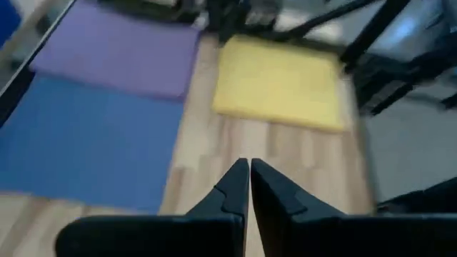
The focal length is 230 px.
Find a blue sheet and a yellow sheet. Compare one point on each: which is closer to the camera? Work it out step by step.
Blue sheet: at (88, 135), depth ≈ 43.3 cm
Yellow sheet: at (278, 78), depth ≈ 57.8 cm
Compare the depths: 43.3 < 57.8
Answer: blue sheet
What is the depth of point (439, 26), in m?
0.603
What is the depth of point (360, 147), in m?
0.522
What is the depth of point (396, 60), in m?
0.645
